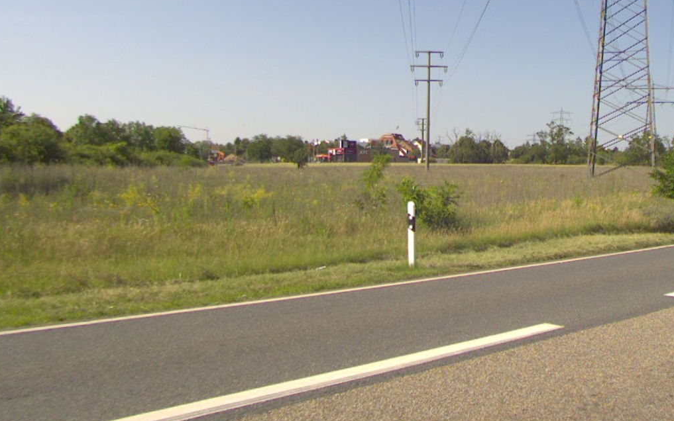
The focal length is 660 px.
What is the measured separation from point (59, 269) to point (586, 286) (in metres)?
7.69

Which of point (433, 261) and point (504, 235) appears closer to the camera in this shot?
point (433, 261)

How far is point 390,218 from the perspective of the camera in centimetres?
1727

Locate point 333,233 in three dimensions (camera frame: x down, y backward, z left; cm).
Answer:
(51, -1584, 5)

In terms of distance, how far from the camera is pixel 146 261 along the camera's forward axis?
1182 centimetres

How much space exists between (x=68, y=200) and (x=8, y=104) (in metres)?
45.4

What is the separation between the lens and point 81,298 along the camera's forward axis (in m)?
8.97

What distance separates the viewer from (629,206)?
67.4 feet

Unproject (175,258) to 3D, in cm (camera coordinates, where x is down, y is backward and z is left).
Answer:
(77, -1179, 267)

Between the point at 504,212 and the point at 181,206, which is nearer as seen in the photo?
the point at 504,212

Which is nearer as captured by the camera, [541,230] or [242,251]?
[242,251]

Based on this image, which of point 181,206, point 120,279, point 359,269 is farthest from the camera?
point 181,206

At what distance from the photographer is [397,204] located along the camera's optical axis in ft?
65.4

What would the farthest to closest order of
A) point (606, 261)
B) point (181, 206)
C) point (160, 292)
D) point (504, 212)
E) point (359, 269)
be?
point (181, 206)
point (504, 212)
point (606, 261)
point (359, 269)
point (160, 292)

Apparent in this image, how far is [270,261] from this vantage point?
11.8m

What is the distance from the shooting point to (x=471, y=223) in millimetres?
17965

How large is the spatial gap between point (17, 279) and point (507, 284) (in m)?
6.84

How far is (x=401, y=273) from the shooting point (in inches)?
412

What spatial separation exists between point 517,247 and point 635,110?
51.9 meters

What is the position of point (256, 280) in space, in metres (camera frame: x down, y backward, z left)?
(0.99, -10.18, 1.16)

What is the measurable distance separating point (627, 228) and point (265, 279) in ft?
42.0

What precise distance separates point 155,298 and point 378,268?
12.5ft

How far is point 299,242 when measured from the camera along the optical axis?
47.0 feet
